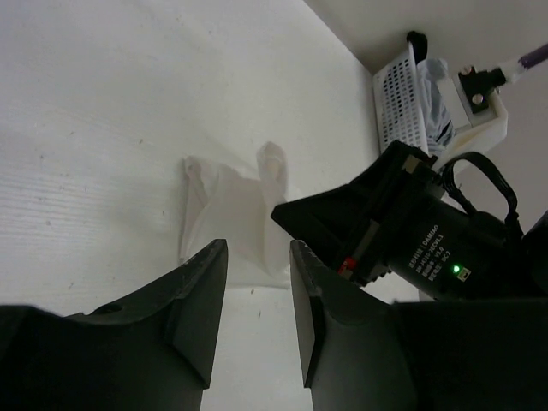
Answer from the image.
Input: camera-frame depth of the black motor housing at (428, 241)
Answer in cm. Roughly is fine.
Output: Roughly 20 cm.
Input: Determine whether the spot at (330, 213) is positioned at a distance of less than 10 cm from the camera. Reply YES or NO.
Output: NO
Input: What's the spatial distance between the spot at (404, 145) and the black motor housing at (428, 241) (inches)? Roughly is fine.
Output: I get 2 in.
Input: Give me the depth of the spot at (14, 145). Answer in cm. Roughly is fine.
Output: Roughly 22 cm.
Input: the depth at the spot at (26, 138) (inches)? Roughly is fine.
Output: Roughly 9 in.
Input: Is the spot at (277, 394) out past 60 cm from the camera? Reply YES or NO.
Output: NO
